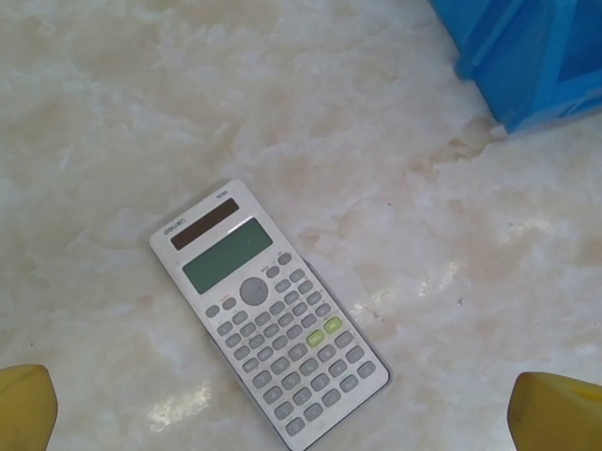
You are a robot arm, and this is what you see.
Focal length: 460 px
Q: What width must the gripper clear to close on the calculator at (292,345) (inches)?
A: 3.0 inches
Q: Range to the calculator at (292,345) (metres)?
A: 0.292 metres
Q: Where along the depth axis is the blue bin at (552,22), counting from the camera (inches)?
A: 9.9 inches
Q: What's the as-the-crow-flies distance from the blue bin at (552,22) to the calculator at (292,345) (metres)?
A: 0.240 metres
